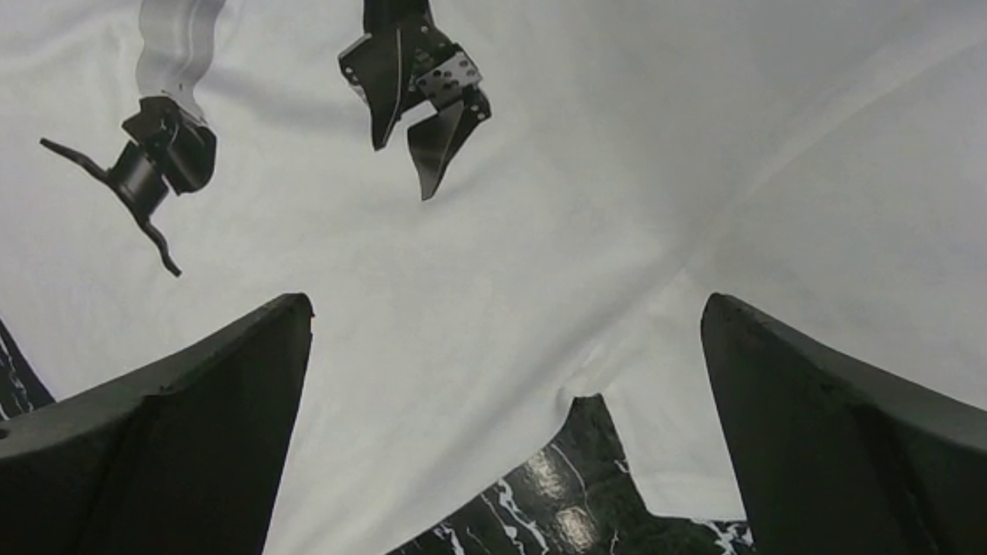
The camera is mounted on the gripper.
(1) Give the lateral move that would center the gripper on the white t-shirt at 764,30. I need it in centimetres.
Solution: 9.1 cm to the right
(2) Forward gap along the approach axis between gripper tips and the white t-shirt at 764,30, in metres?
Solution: 0.125 m
